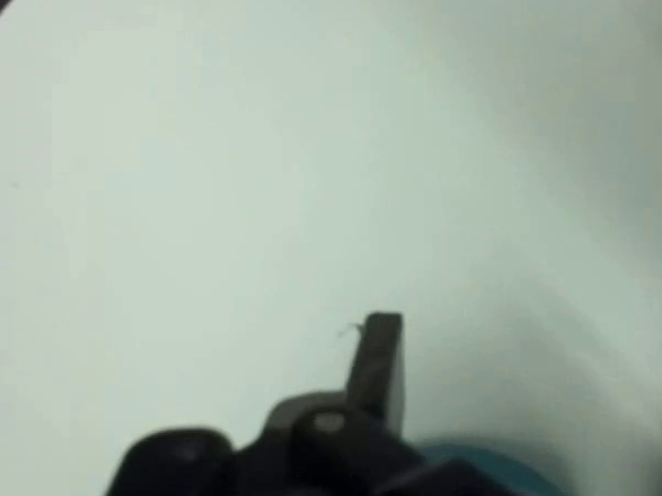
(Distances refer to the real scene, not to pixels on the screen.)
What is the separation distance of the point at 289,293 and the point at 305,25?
3.94 inches

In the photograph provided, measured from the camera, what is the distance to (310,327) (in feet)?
1.05

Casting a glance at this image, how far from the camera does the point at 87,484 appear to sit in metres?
0.35

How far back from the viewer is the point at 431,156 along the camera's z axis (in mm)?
298

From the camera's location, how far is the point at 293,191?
31.0 centimetres

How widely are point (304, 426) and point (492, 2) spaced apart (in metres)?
0.21

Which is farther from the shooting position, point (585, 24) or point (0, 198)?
point (0, 198)

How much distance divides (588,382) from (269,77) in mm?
166

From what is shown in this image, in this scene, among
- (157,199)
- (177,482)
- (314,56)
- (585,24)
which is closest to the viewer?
(177,482)

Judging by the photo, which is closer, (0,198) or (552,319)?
(552,319)

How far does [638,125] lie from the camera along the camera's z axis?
28.1cm

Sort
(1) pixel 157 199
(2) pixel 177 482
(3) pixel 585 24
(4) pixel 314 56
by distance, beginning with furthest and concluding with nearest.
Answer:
(1) pixel 157 199, (4) pixel 314 56, (3) pixel 585 24, (2) pixel 177 482

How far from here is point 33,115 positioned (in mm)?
322

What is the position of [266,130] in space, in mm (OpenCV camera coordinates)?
(-23, -43, 307)

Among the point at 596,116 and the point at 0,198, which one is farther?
the point at 0,198

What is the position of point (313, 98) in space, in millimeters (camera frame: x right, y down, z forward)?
(-6, -55, 302)

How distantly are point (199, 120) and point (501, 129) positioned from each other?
0.11 m

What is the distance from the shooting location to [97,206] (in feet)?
1.07

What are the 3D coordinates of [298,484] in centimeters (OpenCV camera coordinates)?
(-0.4, 3.2, 11.4)

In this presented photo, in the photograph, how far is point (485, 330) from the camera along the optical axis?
0.31 metres

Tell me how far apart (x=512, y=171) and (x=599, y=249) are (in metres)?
0.04

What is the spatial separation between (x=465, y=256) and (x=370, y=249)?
0.04 meters

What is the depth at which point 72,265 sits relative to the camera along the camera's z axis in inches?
13.07
